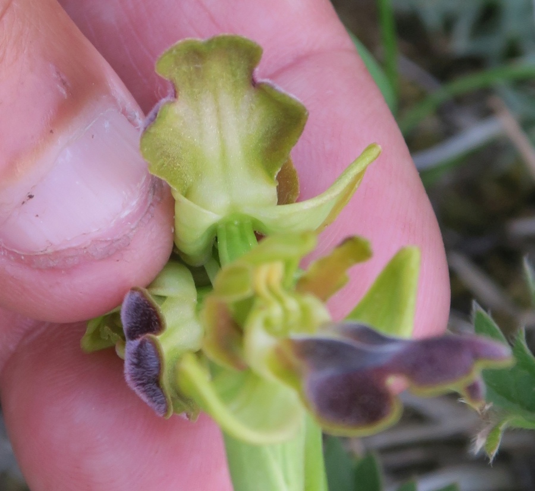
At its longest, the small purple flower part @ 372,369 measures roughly 1.5 cm.
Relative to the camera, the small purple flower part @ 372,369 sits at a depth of 7.0 cm.
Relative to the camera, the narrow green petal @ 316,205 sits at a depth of 8.2 cm.
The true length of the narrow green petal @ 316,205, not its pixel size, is 1.2 cm.
